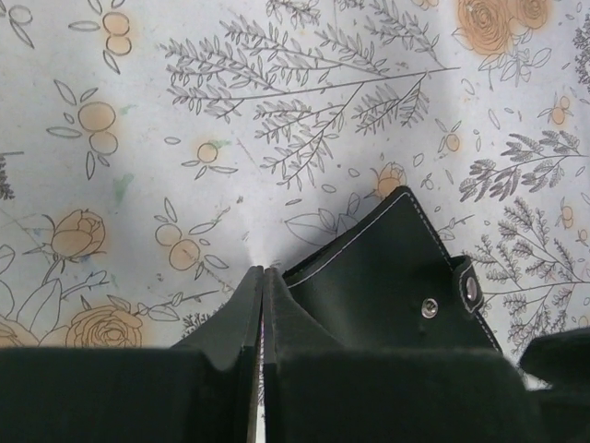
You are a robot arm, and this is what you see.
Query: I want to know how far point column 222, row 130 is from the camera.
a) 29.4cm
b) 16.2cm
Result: b)
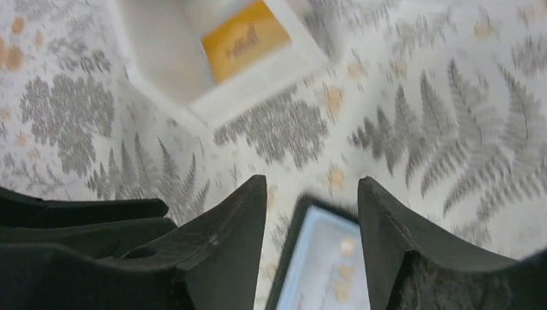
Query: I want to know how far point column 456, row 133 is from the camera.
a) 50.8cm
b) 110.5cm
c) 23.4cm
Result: c)
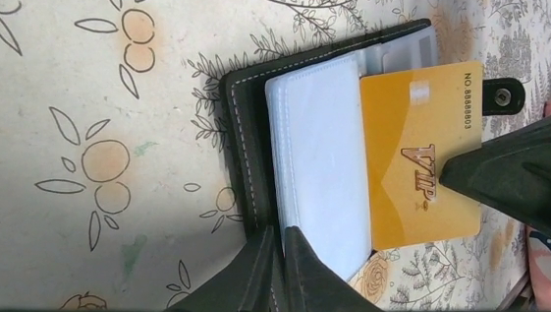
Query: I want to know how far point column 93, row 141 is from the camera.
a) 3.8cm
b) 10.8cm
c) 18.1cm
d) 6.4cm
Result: b)
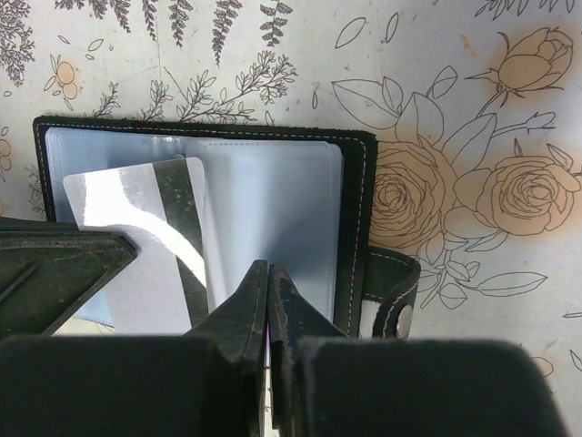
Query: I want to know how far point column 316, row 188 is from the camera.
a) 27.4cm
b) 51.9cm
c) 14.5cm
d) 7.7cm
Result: c)
